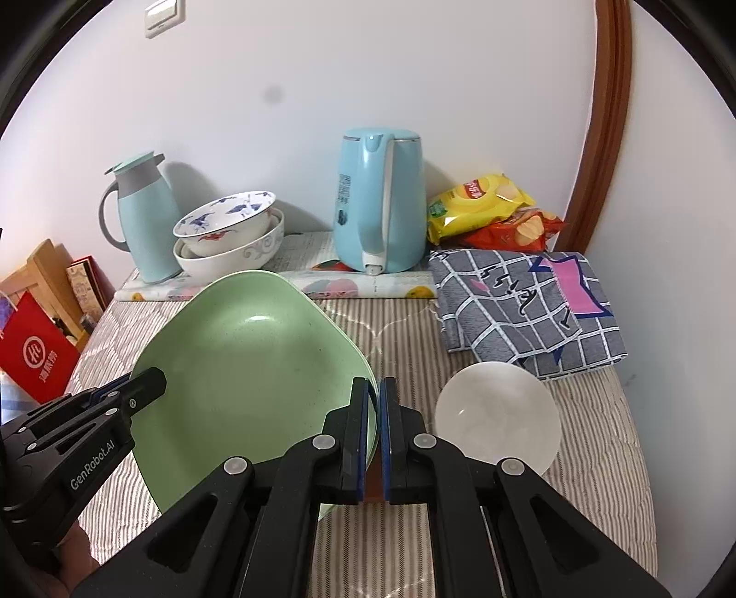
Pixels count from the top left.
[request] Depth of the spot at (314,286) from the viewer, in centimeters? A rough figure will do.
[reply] around 38 centimeters
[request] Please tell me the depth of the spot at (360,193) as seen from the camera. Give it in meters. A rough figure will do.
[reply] around 0.29 meters
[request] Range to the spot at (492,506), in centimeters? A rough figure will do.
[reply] around 6 centimeters
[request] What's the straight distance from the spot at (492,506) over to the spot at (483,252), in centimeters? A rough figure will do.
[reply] around 34 centimeters
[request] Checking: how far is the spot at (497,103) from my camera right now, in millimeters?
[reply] around 353 millimeters
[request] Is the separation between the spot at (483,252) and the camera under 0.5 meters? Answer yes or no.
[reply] yes
